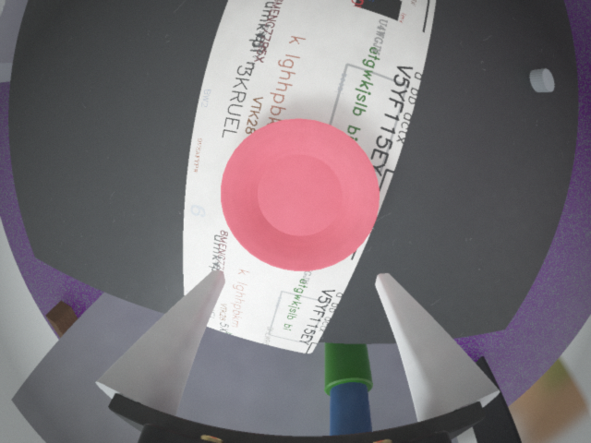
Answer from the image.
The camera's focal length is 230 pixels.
the plate at (299, 195) camera range (millimeters): 224
pixel (217, 86) range from camera (millimeters): 191
depth reading for pixel (70, 127) (millimeters): 213
pixel (281, 359) depth (from camera) (millimeters): 565
pixel (281, 359) / the plate at (299, 195) distance (millimeters): 536
pixel (92, 247) distance to camera (millimeters): 292
